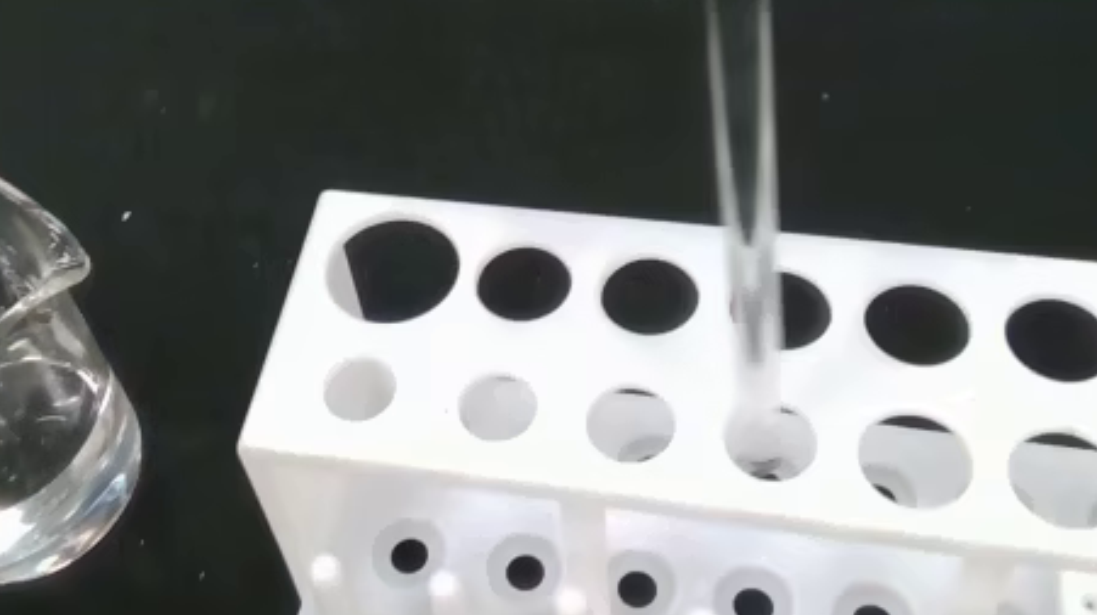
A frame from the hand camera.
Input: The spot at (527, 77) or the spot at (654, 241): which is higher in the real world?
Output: The spot at (654, 241)
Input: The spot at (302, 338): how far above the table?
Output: 9.0 centimeters
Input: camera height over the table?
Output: 36.9 centimeters
